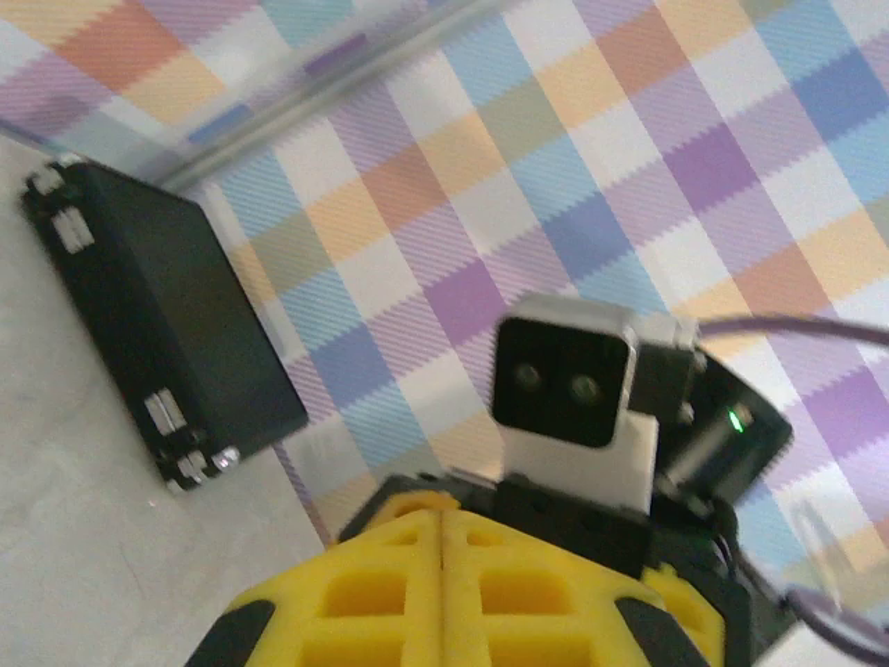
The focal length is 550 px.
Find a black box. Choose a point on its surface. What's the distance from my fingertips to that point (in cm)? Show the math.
Where the fingertips would meet: pixel (441, 541), depth ~ 9.3 cm
Black box: pixel (146, 327), depth ~ 44.2 cm
Forward = object depth - fingertip depth = 44.2 - 9.3 = 34.9 cm
Right of the fingertips ~ -23.7 cm
Down from the fingertips ~ -4.2 cm
Distance = sqrt(forward**2 + right**2 + down**2) = sqrt(34.9**2 + (-23.7)**2 + (-4.2)**2) = 42.4 cm
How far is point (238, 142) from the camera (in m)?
0.716
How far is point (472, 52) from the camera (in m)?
0.716
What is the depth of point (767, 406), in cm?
23.2
